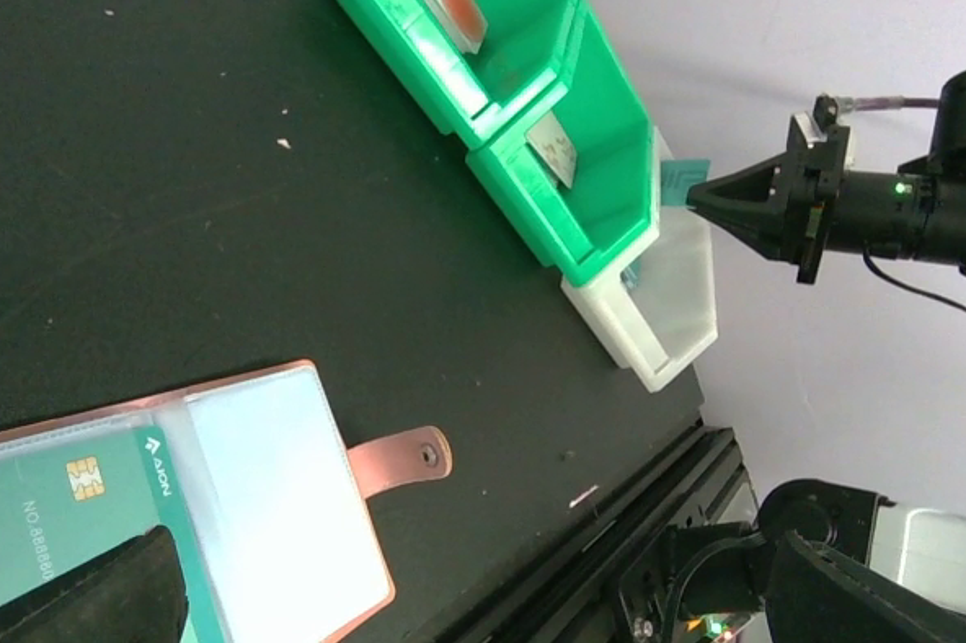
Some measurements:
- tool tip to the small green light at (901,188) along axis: 351 mm
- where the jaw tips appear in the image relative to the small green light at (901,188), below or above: below
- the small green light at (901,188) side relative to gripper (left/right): right
